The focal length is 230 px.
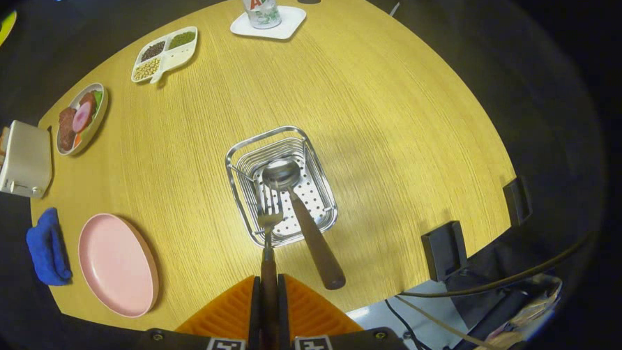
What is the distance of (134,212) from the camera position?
11.12 inches

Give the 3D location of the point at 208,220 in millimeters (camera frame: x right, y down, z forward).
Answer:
(-137, 70, 279)

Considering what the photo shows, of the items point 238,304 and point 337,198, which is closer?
point 238,304

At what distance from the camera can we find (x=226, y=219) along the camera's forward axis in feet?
0.917

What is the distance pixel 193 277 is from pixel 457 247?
360 mm

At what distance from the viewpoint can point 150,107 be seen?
0.341 metres

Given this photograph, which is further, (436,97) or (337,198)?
(436,97)

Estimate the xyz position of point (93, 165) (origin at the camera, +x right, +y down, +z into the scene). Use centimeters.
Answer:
(-43.6, -3.3, 30.9)

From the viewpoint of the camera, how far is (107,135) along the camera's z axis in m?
0.328

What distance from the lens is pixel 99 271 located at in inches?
9.59

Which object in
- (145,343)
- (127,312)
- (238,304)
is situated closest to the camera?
(145,343)

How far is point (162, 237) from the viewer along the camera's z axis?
0.891 ft

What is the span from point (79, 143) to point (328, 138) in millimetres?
506

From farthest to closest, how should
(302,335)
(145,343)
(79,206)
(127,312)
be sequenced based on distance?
(79,206)
(127,312)
(302,335)
(145,343)

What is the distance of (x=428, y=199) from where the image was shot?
28.3 cm

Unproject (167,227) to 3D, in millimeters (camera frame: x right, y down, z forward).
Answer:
(-207, 87, 276)

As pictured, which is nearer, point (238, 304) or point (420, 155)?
point (238, 304)

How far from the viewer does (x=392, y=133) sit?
1.021ft

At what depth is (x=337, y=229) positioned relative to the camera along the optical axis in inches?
10.81

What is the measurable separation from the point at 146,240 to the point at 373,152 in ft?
1.204

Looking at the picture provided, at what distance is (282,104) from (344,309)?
0.338 metres

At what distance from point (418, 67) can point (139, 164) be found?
1.770 ft

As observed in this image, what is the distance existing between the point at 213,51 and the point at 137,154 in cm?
28.2
